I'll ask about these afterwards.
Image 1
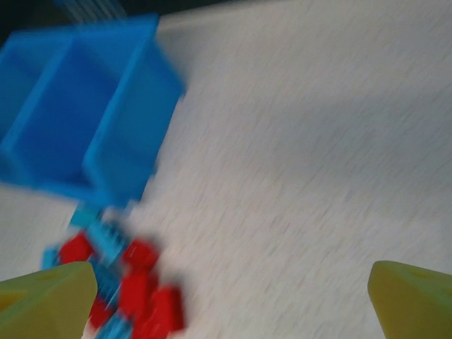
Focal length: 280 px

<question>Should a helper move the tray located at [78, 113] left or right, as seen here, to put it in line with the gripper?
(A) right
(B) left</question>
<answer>(A) right</answer>
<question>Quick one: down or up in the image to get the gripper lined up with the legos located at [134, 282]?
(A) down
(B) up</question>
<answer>(A) down</answer>
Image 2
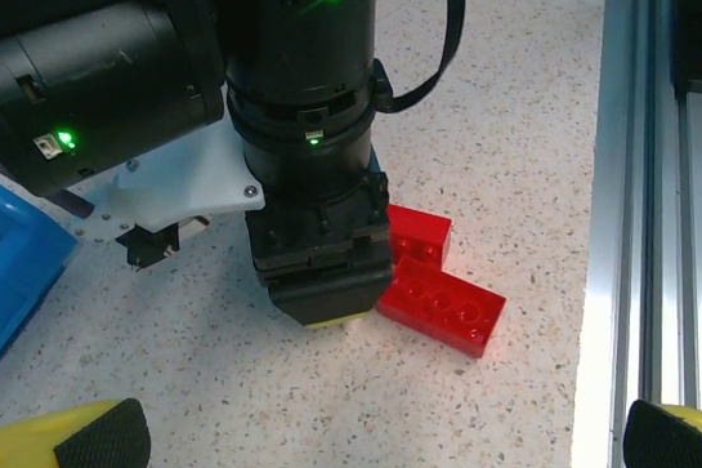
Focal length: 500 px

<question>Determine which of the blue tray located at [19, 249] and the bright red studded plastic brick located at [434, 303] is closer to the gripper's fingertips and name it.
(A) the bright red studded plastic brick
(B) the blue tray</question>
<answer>(A) the bright red studded plastic brick</answer>
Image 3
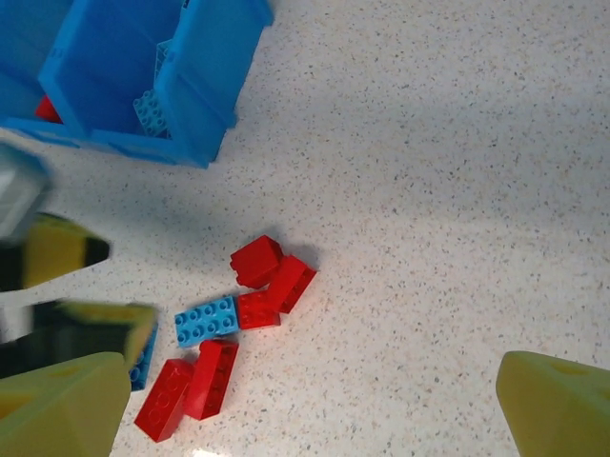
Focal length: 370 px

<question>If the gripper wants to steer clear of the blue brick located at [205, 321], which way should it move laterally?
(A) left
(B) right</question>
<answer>(B) right</answer>
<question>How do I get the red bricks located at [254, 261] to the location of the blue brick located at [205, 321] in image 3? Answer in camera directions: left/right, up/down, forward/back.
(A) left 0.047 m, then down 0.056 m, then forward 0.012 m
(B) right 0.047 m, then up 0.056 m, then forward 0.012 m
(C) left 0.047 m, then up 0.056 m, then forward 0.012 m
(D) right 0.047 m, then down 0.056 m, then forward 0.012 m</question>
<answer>(A) left 0.047 m, then down 0.056 m, then forward 0.012 m</answer>
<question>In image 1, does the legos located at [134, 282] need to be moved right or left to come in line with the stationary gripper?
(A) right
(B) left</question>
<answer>(A) right</answer>
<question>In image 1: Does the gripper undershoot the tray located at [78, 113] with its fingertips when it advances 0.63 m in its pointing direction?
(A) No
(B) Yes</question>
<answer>(A) No</answer>
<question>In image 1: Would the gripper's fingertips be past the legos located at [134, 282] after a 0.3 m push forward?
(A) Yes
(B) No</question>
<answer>(A) Yes</answer>
